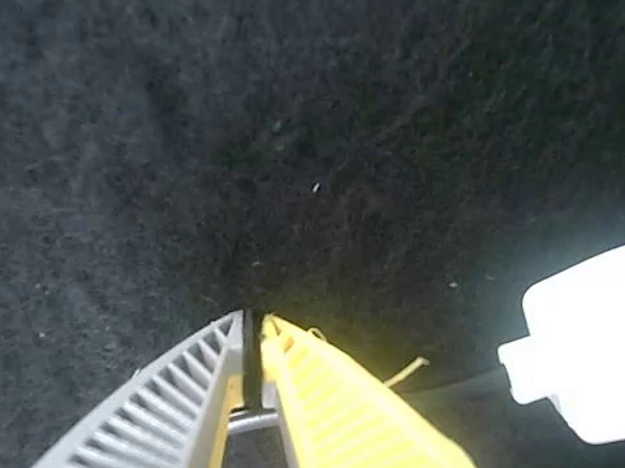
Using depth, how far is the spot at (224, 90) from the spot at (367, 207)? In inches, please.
around 1.2 in
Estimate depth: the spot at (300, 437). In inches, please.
around 3.5 in
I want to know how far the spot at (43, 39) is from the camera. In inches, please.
around 3.8 in
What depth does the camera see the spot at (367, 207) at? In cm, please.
around 10.5 cm
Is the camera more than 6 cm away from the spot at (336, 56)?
yes
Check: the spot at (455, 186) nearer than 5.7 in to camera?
yes
